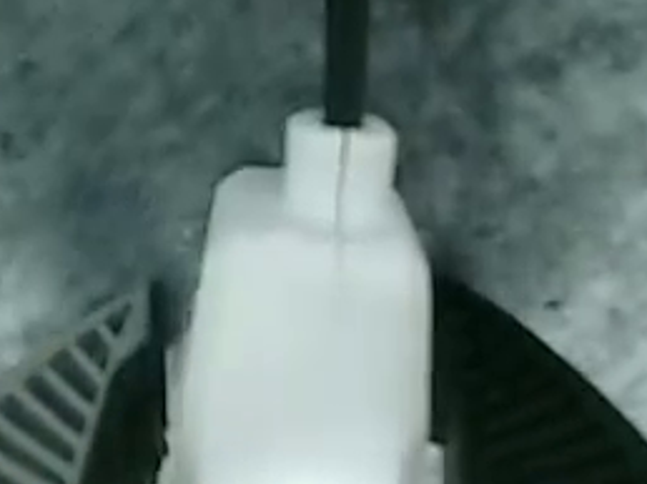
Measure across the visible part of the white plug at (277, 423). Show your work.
Physical size ≈ 2.3 cm
Edges: (180, 418), (430, 431)
Apparent size = √((430 − 180)² + (431 − 418)²) = 250 px
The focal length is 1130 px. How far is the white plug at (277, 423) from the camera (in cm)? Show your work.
Depth = focal length × physical size / apparent size = 1130 × 2.3 / 250 = 10.4 cm
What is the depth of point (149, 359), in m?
0.115
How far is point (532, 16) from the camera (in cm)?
10.7
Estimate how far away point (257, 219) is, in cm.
10.5
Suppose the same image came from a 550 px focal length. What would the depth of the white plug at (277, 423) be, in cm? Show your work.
Depth = focal length × physical size / apparent size = 550 × 2.3 / 250 = 5.1 cm
